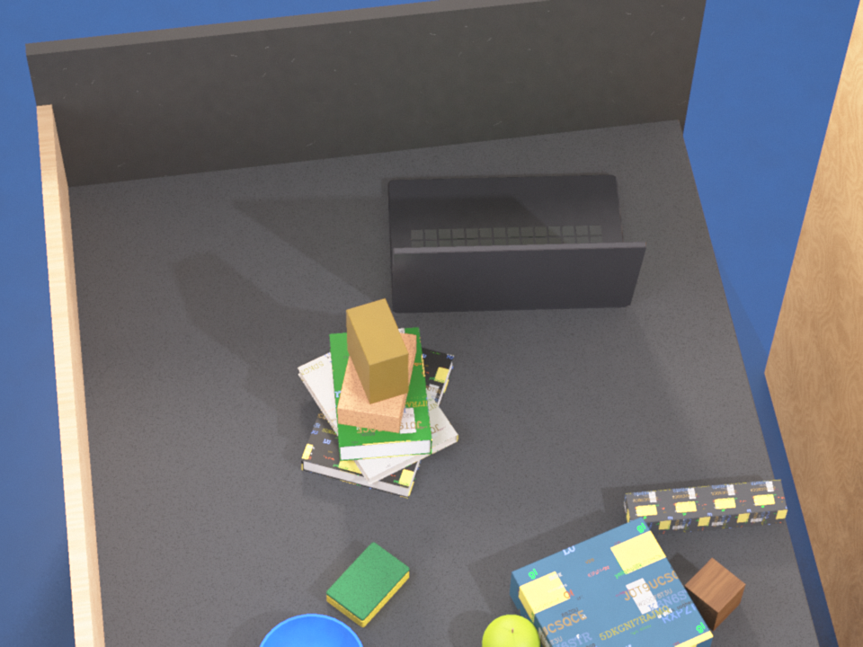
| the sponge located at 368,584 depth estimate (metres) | 2.85 |
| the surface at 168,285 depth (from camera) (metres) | 3.12 |
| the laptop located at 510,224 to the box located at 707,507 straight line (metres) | 0.52 |
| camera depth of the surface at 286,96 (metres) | 3.12 |
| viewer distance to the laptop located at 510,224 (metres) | 3.17 |
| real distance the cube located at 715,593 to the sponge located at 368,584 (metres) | 0.43 |
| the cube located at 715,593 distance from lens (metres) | 2.82 |
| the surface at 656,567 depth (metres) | 2.83 |
